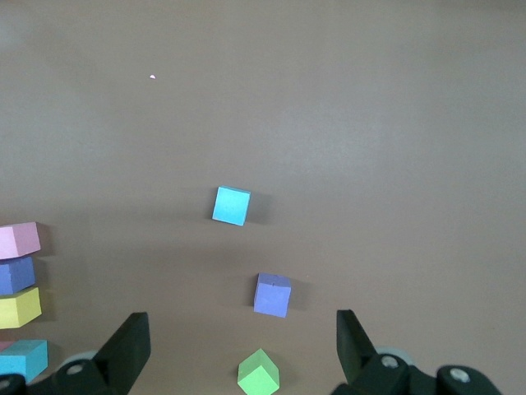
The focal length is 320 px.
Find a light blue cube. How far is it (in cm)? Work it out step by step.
Position in the image: (231, 205)
Edge pixels: (227, 223), (234, 189)
Size in the image = √((234 − 227)² + (223 − 189)²) = 35 px
True size ≈ 6.5 cm
Distance = focal length × true size / size in the image = 320 × 6.5 / 35 = 59.4 cm
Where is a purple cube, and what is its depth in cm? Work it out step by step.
Position in the image: (272, 294)
Edge pixels: (268, 314), (276, 274)
Size in the image = √((276 − 268)² + (314 − 274)²) = 41 px
True size ≈ 7.8 cm
Distance = focal length × true size / size in the image = 320 × 7.8 / 41 = 60.9 cm
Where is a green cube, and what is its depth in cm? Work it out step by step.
Position in the image: (259, 372)
Edge pixels: (237, 371), (279, 371)
Size in the image = 279 − 237 = 42 px
True size ≈ 8.4 cm
Distance = focal length × true size / size in the image = 320 × 8.4 / 42 = 64.0 cm
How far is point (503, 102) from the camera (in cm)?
61.0
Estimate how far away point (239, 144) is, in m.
0.63
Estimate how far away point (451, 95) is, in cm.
61.1
